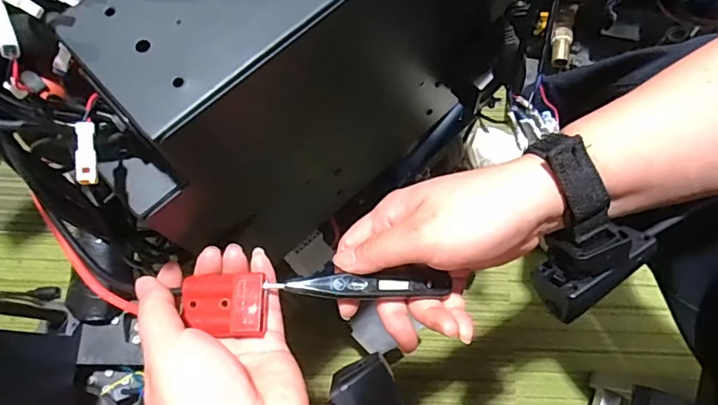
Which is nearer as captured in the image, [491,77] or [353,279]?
[353,279]

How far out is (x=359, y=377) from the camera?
9.07 inches

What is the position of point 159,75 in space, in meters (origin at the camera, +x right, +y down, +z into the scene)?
(-0.086, -0.054, 0.210)

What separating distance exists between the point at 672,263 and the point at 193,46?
0.390 meters

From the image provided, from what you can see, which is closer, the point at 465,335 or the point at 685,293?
the point at 465,335

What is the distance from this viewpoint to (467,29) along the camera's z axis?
0.467 m

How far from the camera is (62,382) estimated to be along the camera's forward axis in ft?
1.920

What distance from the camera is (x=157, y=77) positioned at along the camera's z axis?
210 mm

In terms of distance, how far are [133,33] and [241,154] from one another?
28.0 cm

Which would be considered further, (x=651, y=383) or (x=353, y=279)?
(x=651, y=383)

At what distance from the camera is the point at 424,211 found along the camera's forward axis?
0.261 meters

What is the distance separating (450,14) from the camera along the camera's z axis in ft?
1.508

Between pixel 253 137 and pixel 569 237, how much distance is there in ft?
1.066

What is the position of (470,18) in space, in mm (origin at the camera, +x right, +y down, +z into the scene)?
(104, -172, 457)

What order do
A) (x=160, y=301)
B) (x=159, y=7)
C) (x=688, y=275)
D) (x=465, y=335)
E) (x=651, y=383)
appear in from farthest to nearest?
1. (x=651, y=383)
2. (x=688, y=275)
3. (x=465, y=335)
4. (x=160, y=301)
5. (x=159, y=7)

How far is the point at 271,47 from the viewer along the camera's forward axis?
0.218m

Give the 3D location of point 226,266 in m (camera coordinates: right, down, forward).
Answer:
(-0.078, 0.038, 0.288)

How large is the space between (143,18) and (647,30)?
0.823 m

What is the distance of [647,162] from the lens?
0.265 m

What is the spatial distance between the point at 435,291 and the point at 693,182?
0.158 metres

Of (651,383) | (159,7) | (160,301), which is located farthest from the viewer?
(651,383)

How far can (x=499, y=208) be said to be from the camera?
257 millimetres

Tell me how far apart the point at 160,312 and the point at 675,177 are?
286mm
